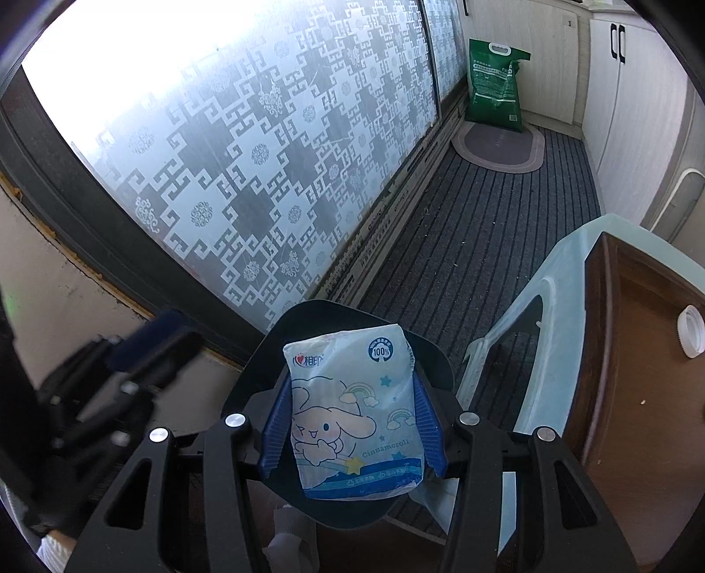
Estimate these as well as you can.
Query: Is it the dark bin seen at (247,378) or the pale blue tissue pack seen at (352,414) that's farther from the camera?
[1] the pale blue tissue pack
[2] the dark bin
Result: 2
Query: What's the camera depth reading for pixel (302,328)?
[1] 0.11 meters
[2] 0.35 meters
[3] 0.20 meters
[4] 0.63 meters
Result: 2
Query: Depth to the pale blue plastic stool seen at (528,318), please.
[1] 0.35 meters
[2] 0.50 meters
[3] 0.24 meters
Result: 3
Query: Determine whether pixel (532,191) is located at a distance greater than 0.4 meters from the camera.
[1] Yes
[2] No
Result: 1
